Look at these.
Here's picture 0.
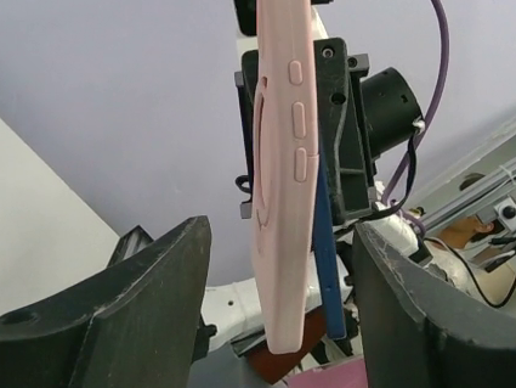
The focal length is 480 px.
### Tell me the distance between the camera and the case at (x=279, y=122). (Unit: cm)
roughly 13.2 centimeters

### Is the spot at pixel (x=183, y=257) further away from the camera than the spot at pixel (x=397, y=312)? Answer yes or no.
yes

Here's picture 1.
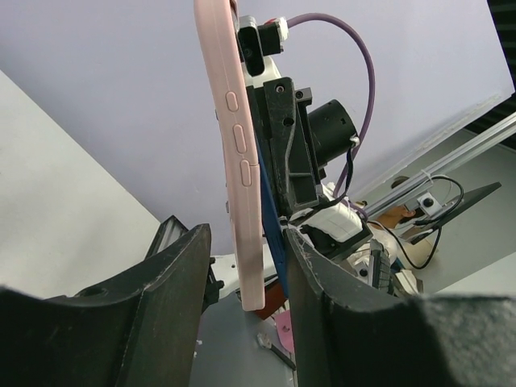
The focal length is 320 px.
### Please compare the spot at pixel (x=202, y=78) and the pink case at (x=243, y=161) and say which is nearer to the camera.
the pink case at (x=243, y=161)

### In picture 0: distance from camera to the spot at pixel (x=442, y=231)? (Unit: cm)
roughly 87.5 centimeters

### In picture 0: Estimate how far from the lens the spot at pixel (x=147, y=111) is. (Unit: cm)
roughly 78.8 centimeters

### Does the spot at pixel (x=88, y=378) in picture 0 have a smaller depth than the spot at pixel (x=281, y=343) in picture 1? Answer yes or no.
yes

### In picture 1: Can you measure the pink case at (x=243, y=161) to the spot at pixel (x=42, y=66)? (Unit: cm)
roughly 75.1 centimeters

